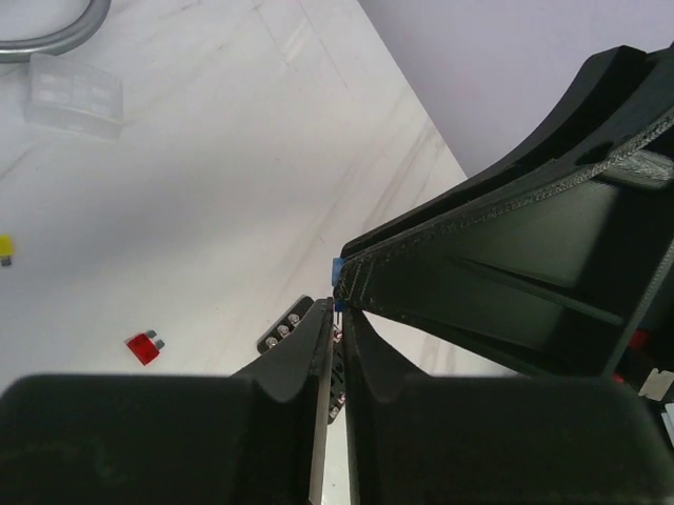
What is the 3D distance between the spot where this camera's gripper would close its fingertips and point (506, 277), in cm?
6.4

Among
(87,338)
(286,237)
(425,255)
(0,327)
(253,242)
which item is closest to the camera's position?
(425,255)

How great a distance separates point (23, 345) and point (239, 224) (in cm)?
17.4

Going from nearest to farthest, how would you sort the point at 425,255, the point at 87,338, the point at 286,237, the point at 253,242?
the point at 425,255 < the point at 87,338 < the point at 253,242 < the point at 286,237

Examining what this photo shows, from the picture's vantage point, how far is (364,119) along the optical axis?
55.1 cm

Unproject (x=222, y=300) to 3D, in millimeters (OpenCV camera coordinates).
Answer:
(-88, 35, 318)

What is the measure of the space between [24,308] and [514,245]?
0.266m

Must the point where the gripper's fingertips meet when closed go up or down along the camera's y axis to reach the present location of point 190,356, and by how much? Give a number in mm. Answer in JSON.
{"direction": "down", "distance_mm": 53}

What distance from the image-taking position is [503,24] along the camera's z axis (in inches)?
23.66

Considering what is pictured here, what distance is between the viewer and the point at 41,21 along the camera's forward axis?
0.318 metres

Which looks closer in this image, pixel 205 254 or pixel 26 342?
pixel 26 342

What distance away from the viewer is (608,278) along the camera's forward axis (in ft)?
0.374

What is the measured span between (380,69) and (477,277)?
59.5 centimetres

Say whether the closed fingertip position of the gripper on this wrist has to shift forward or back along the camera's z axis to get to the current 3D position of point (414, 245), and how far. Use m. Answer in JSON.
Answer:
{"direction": "back", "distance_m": 0.028}

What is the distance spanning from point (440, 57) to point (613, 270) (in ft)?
2.124

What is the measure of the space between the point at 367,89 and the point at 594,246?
527 millimetres

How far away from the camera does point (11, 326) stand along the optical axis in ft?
0.761

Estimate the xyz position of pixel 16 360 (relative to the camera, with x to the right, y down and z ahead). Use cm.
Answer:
(-17.9, 5.9, 22.7)

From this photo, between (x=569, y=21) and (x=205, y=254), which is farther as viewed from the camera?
(x=569, y=21)

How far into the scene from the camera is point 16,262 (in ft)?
0.808

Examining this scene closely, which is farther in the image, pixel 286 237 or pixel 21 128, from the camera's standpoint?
pixel 286 237

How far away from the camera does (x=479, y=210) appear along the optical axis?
11.7 cm

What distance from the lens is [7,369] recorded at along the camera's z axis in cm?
22.4

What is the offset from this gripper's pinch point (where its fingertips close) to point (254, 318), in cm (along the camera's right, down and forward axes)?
(-6.0, 3.3, 17.8)

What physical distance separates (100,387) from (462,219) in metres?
0.103

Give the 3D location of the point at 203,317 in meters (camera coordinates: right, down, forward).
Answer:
(-0.098, 0.046, 0.303)

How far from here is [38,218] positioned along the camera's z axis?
0.263 meters
